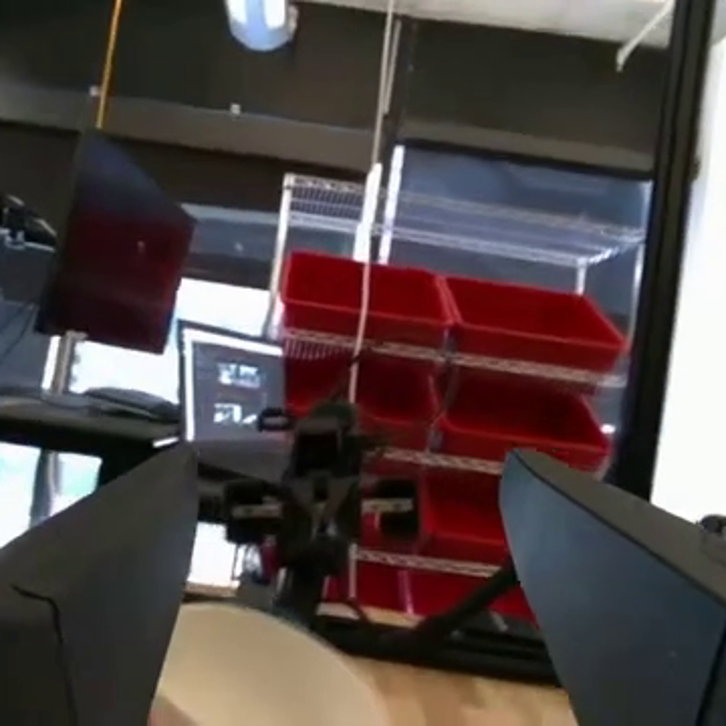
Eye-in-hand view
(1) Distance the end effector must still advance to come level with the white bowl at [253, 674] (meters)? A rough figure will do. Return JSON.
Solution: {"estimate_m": 0.24}
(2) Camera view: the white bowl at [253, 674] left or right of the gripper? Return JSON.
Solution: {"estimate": "left"}
